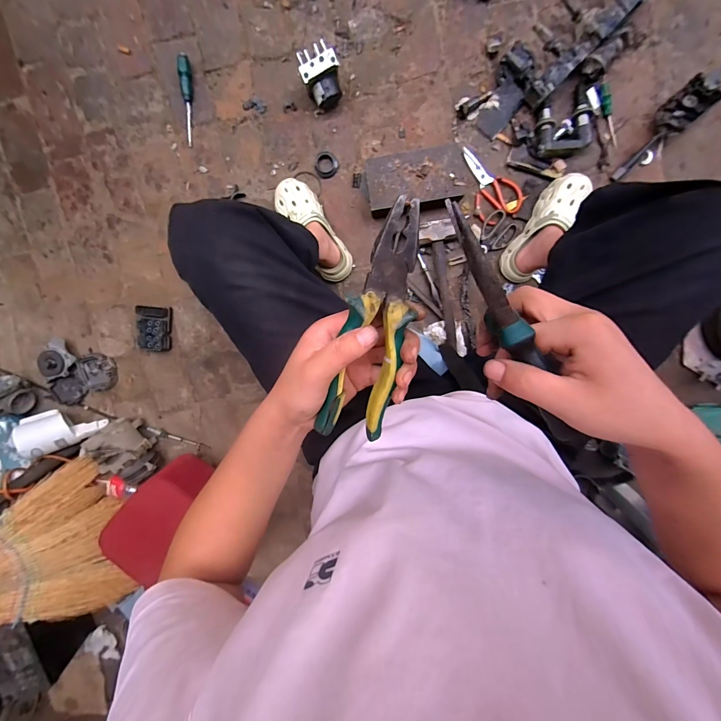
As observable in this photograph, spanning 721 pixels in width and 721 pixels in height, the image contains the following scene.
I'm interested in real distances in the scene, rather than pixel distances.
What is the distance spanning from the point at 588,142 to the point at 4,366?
1617mm

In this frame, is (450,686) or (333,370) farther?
(333,370)

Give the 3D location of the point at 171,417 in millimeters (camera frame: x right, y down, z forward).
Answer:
(-547, 165, 986)

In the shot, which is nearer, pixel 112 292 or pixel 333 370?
pixel 333 370

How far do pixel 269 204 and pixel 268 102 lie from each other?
9.26 inches

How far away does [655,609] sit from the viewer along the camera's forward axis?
0.617ft

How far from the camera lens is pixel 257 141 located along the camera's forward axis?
2.798 ft

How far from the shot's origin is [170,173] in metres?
0.87

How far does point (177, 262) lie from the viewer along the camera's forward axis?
17.30 inches

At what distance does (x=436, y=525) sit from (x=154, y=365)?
95.5cm

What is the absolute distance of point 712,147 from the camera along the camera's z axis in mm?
749

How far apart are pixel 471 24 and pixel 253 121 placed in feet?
1.80

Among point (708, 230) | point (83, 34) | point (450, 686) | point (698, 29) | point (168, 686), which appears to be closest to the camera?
point (450, 686)

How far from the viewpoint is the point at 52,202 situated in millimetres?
903

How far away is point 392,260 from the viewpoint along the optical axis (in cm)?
23.8

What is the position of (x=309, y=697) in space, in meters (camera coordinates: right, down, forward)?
(-0.025, 0.163, 0.164)

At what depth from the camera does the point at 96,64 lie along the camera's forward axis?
2.736 ft

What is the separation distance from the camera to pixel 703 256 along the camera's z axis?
0.36 m

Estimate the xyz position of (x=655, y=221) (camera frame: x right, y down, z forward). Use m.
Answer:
(0.363, -0.171, 0.417)

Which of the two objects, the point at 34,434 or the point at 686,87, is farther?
the point at 34,434

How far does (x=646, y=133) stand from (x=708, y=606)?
968 millimetres

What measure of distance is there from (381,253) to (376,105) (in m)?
0.79

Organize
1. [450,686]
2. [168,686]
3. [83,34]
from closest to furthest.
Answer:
[450,686]
[168,686]
[83,34]
